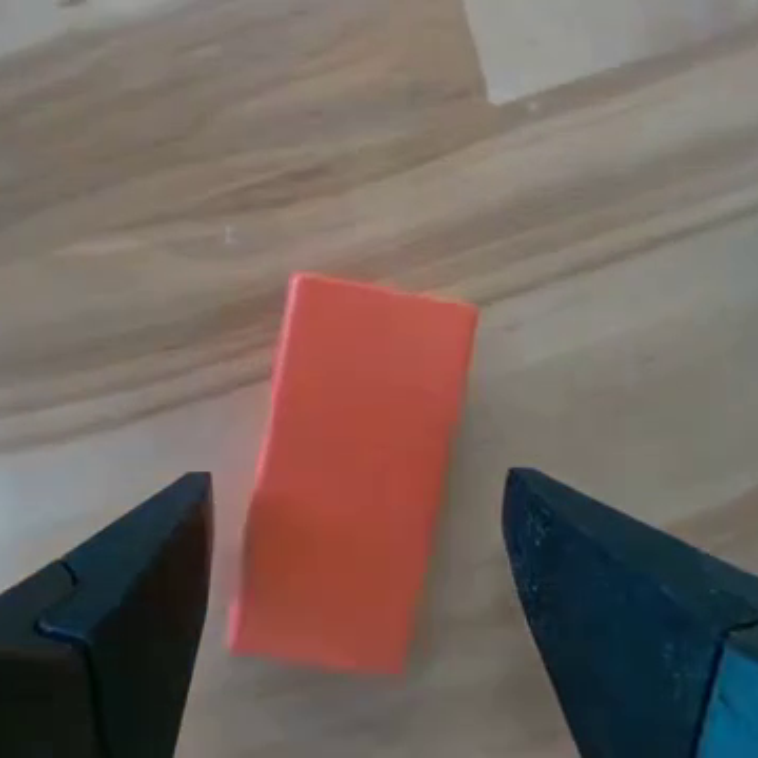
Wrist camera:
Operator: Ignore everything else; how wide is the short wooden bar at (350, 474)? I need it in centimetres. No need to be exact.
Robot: I'd put it at 3 cm.
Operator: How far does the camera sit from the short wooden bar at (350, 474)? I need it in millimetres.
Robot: Roughly 101 mm from the viewpoint.
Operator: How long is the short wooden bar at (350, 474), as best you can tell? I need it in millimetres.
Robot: Approximately 57 mm.
